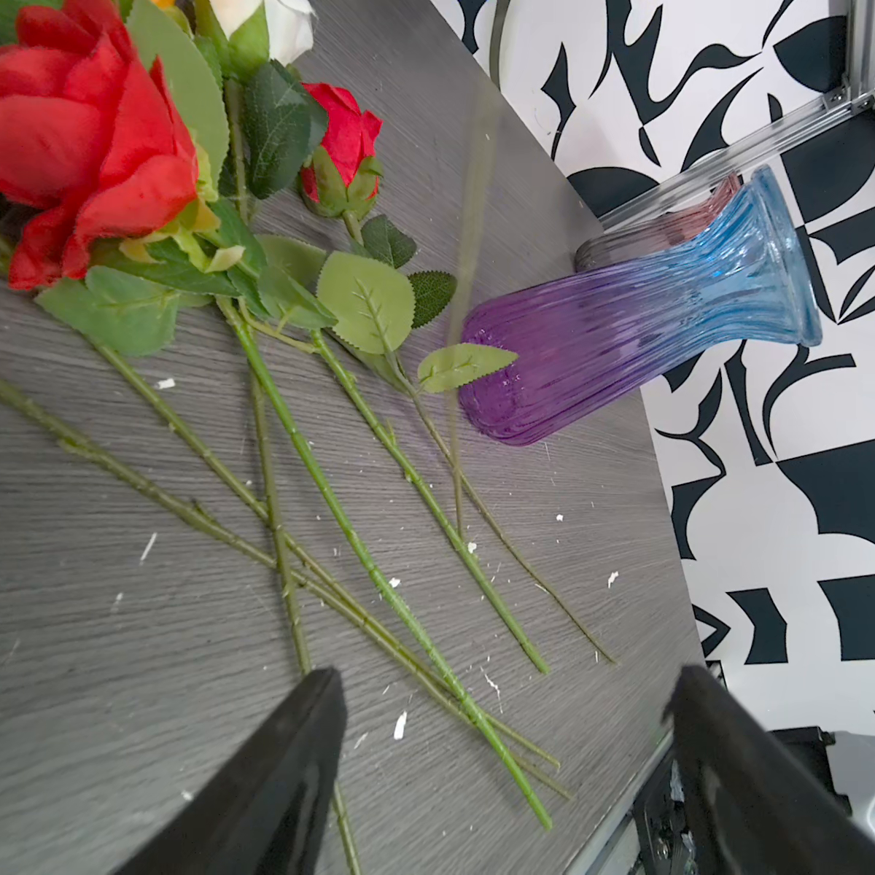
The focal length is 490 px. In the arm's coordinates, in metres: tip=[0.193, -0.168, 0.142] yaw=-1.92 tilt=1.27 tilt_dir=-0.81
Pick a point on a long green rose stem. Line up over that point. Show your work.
Long green rose stem: pixel (230, 311)
Spot straight below the gripper: (153, 723)
Gap right in the image ≈ -0.023 m (measured in the arm's xy plane; from this camera angle, the point appears right of the landing spot)
Gap up in the image ≈ 0.146 m
Image right, in the arm's axes = (cos(yaw), sin(yaw)) = (cos(-1.92), sin(-1.92)) = (-0.342, -0.940)
Image up, in the arm's axes = (-sin(yaw), cos(yaw)) = (0.940, -0.342)
Move = gap right × image right + gap up × image up = -0.023 × (-0.342, -0.940) + 0.146 × (0.940, -0.342) = (0.145, -0.028) m
New position = tip + move = (0.193, -0.168) + (0.145, -0.028) = (0.338, -0.196) m
Length of the move = √(0.145² + (-0.028)²) = 0.148 m
Already lined up (within 0.02 m)? 0.148 ≥ 0.02, so no
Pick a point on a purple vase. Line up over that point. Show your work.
Purple vase: pixel (599, 329)
Spot straight below the gripper: (153, 723)
Gap right in the image ≈ 0.146 m
Gap up in the image ≈ 0.205 m
Image right, in the arm's axes = (cos(yaw), sin(yaw)) = (cos(-1.92), sin(-1.92)) = (-0.342, -0.940)
Image up, in the arm's axes = (-sin(yaw), cos(yaw)) = (0.940, -0.342)
Move = gap right × image right + gap up × image up = 0.146 × (-0.342, -0.940) + 0.205 × (0.940, -0.342) = (0.143, -0.207) m
New position = tip + move = (0.193, -0.168) + (0.143, -0.207) = (0.336, -0.375) m
Length of the move = √(0.143² + (-0.207)²) = 0.252 m
Already lined up (within 0.02 m)? 0.252 ≥ 0.02, so no
